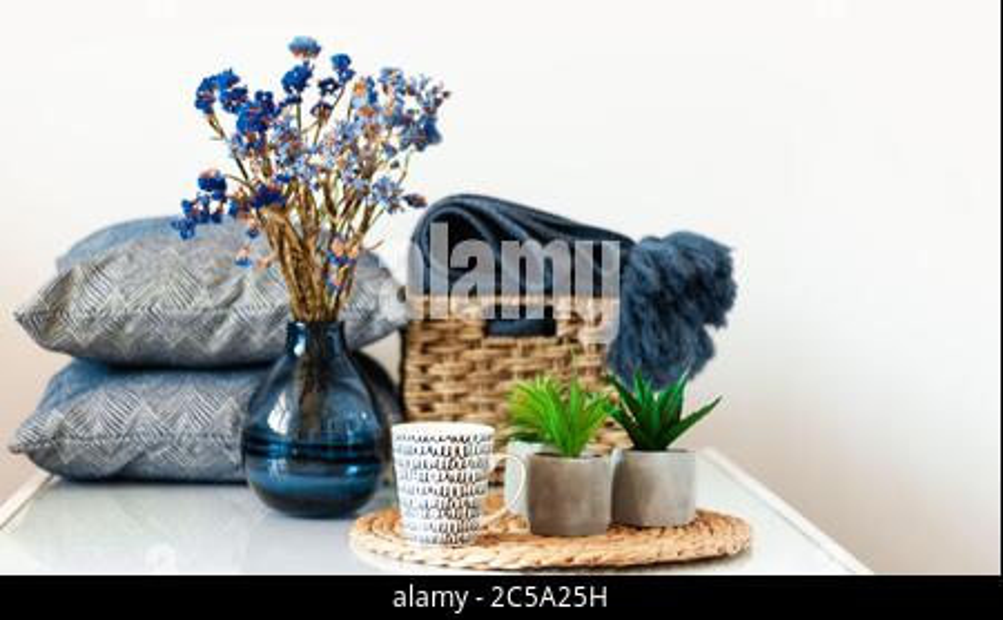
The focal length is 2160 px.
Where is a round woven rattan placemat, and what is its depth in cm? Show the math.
Pixel: (556, 551)
Endpoints: (355, 543), (747, 543)
Span in pixels = 747 - 355 = 392 px
Physical span ≈ 36.2 cm
Distance = focal length * physical span / span in pixels = 2160 * 36.2 / 392 = 199.5 cm
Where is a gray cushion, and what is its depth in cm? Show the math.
Pixel: (186, 299)
Endpoints: (25, 304), (404, 308)
Span in pixels = sqrt((404 - 25)^2 + (308 - 304)^2) = 379 px
Physical span ≈ 40.3 cm
Distance = focal length * physical span / span in pixels = 2160 * 40.3 / 379 = 229.7 cm
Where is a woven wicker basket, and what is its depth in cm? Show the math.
Pixel: (498, 362)
Endpoints: (402, 371), (607, 340)
Span in pixels = sqrt((607 - 402)^2 + (371 - 340)^2) = 207 px
Physical span ≈ 22.5 cm
Distance = focal length * physical span / span in pixels = 2160 * 22.5 / 207 = 234.8 cm
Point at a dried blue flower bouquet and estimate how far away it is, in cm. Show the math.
Pixel: (313, 168)
Endpoints: (250, 264), (382, 70)
Span in pixels = sqrt((382 - 250)^2 + (264 - 70)^2) = 235 px
Physical span ≈ 22.9 cm
Distance = focal length * physical span / span in pixels = 2160 * 22.9 / 235 = 210.5 cm
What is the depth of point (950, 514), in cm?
288.6
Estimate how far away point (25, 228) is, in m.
2.676
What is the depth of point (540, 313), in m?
2.329
